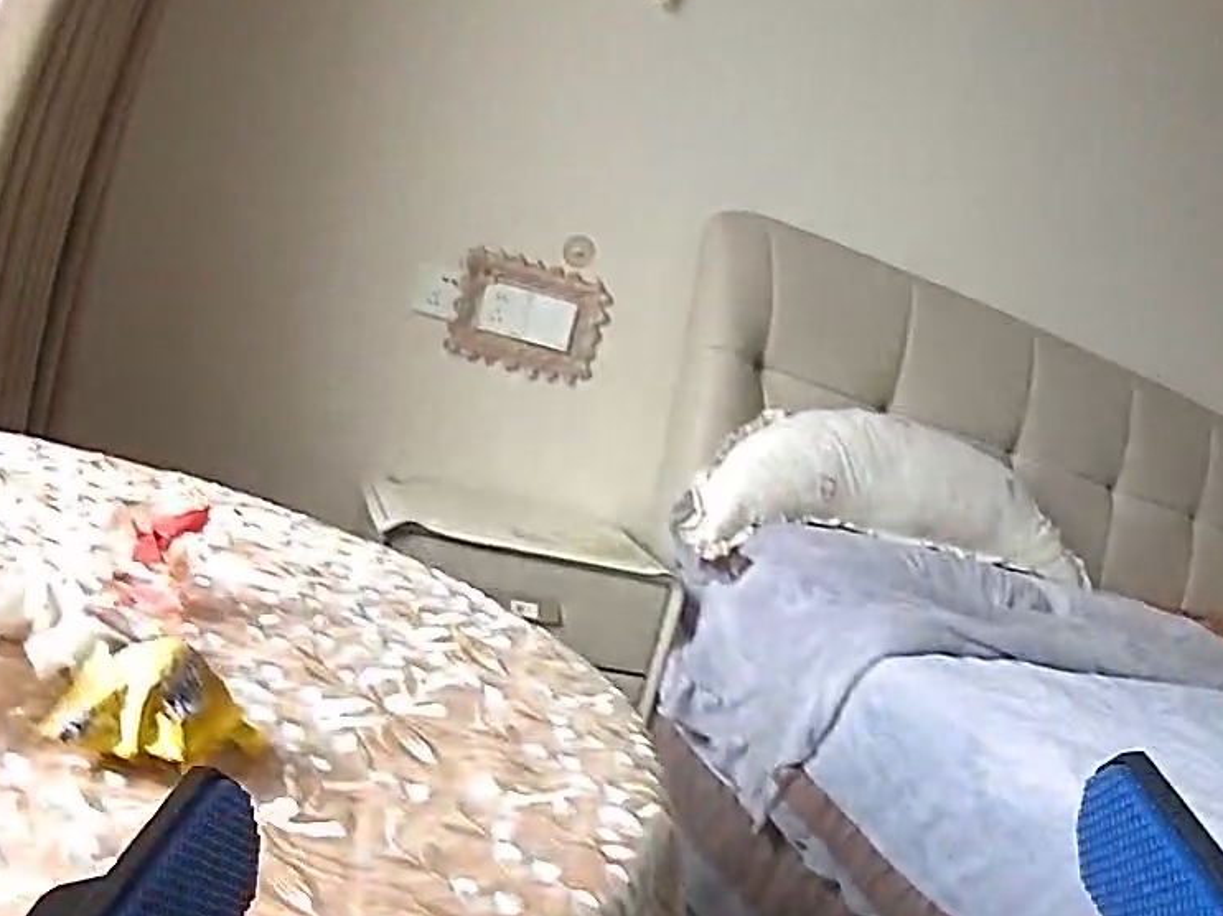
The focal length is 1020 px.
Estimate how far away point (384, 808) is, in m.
0.380
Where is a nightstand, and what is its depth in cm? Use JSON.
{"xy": [564, 570], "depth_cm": 151.4}
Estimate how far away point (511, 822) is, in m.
0.400
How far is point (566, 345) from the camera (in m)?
1.815
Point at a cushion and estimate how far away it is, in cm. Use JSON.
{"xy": [876, 475], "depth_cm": 171.5}
